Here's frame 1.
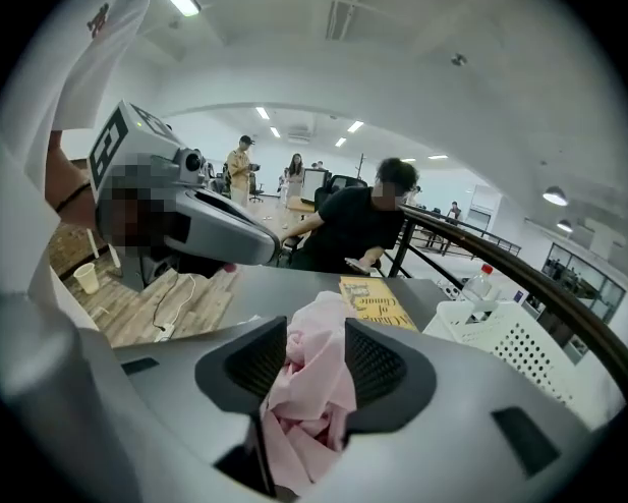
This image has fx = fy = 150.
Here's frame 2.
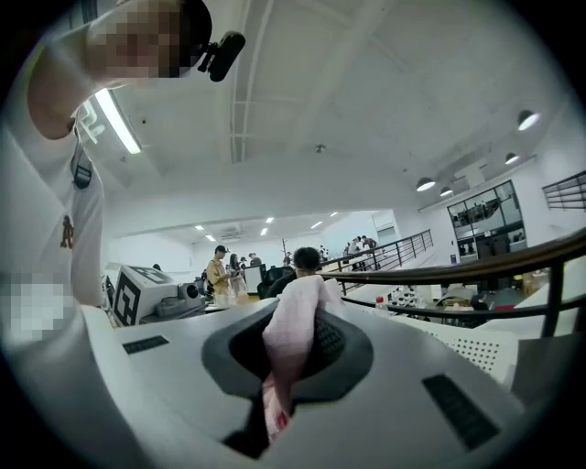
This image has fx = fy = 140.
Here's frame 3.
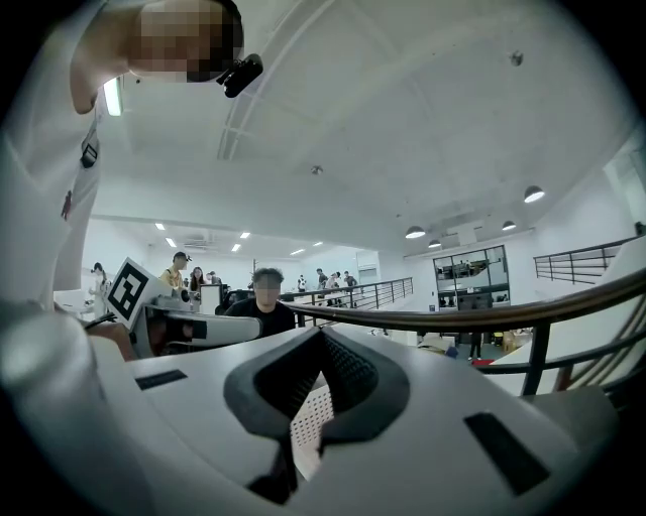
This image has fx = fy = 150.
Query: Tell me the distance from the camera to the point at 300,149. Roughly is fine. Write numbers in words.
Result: eight feet
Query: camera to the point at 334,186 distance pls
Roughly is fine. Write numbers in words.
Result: eleven feet
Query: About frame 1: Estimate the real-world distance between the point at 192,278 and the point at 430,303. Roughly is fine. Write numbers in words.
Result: six feet
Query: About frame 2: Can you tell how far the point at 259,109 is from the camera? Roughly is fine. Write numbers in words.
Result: six feet
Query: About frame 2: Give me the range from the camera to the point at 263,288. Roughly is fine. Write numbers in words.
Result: four feet
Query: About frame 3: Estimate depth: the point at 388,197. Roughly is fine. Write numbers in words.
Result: twelve feet
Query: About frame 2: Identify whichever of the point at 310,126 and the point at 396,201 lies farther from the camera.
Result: the point at 396,201
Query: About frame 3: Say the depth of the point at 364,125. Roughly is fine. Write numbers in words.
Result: six feet
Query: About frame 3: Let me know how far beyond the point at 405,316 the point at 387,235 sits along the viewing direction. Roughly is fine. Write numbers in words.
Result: fourteen feet
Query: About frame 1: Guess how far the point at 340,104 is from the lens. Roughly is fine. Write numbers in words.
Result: five feet
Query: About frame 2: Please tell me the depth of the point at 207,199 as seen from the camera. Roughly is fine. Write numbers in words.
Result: eight feet
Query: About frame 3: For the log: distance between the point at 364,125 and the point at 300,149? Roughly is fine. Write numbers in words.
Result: four feet
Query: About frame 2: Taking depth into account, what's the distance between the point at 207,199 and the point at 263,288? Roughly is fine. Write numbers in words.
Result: seven feet
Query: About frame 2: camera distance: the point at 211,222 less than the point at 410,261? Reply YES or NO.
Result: YES
